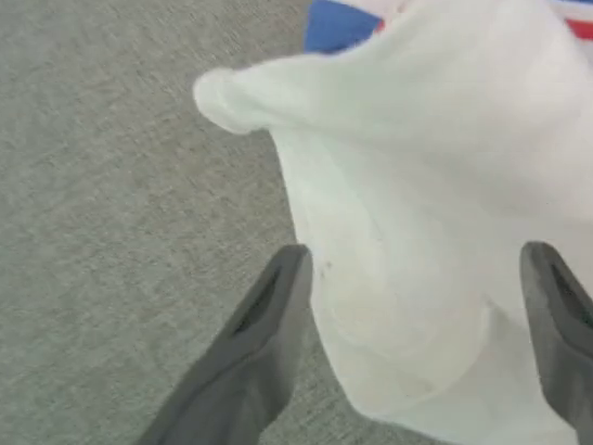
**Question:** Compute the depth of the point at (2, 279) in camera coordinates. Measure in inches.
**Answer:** I'd say 6.1 inches.

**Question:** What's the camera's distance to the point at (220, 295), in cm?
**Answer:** Looks like 15.0 centimetres.

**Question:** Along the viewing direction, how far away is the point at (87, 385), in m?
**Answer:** That's 0.146 metres.

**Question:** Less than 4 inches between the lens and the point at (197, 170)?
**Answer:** no

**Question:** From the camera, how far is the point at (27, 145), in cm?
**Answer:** That's 16.7 centimetres.

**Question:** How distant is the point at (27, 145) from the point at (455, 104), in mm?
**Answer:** 122 millimetres or so.

